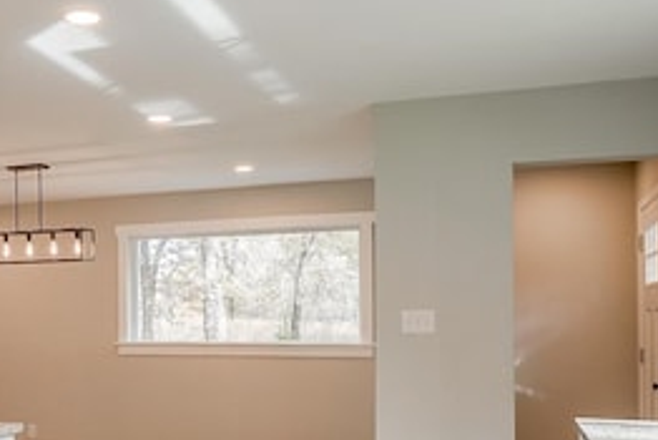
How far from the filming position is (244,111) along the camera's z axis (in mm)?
4635

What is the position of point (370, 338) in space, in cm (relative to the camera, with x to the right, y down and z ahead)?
(31, 96, 671)

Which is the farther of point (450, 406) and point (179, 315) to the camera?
point (179, 315)

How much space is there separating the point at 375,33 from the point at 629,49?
1.13m

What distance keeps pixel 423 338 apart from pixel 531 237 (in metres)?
2.30

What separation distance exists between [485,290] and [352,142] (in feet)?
5.19

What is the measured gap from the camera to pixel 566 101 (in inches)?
175

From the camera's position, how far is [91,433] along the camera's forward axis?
7050 mm

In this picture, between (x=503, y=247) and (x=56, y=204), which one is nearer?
(x=503, y=247)

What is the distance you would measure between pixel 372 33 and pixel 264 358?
12.7 feet

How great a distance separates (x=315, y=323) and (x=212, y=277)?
3.27 feet

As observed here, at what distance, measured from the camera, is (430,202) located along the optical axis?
4473 millimetres

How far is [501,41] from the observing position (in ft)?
12.2

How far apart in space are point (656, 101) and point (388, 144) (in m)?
1.22

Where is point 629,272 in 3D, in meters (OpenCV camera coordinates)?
(2.03, 0.41, 6.31)

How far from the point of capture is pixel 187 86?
4.08 m

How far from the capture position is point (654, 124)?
4370 millimetres

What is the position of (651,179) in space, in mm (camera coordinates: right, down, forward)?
(1956, -206, 5775)

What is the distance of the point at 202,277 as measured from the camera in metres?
7.17

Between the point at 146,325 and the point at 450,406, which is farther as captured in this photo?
the point at 146,325

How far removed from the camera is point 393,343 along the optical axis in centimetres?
441
